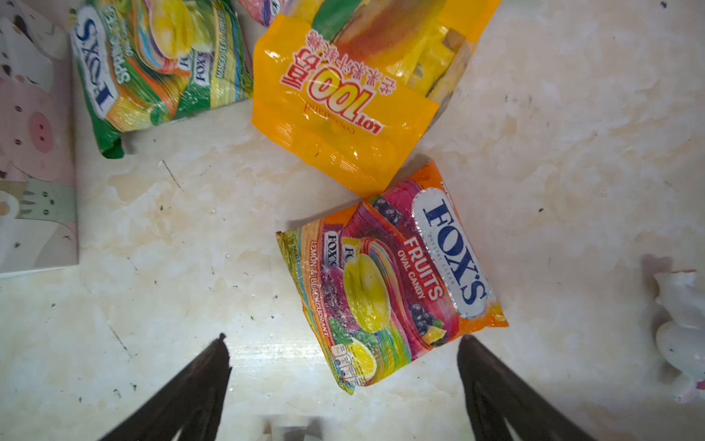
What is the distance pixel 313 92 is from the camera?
0.18 m

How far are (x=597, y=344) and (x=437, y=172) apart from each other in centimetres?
19.3

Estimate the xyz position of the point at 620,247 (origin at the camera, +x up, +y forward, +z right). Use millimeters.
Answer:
(-32, 217, 244)

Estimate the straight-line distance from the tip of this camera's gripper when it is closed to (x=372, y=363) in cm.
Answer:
10.4

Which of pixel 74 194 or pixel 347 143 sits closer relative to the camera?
pixel 347 143

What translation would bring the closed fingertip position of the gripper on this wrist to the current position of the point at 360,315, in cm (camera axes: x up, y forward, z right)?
(-2.1, 8.4, 1.4)

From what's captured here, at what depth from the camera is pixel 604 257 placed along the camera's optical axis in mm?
216

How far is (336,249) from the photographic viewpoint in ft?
0.61

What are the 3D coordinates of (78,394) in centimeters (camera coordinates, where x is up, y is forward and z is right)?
(-14.5, 20.7, -22.0)

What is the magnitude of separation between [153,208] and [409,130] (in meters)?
0.23

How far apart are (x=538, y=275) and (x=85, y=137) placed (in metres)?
0.42

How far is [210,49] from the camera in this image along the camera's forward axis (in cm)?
20.4

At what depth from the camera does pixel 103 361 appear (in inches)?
8.23

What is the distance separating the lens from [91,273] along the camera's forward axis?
8.51 inches

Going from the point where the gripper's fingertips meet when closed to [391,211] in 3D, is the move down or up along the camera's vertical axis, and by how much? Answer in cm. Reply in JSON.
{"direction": "up", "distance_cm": 4.9}

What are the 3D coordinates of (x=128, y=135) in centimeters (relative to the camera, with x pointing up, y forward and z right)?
(6.3, 22.8, -19.6)

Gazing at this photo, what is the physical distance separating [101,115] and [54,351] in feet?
0.63

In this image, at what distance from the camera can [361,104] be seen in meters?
0.17

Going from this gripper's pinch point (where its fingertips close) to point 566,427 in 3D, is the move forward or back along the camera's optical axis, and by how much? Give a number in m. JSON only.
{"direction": "back", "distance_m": 0.038}

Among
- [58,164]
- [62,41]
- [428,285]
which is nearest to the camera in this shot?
[428,285]

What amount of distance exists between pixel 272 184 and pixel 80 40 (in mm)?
199

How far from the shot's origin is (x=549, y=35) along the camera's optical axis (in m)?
0.23

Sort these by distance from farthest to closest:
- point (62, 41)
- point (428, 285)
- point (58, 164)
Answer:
point (62, 41), point (58, 164), point (428, 285)

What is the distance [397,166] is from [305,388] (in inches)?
7.30

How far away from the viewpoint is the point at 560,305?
8.37 inches

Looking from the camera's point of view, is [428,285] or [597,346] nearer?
[428,285]
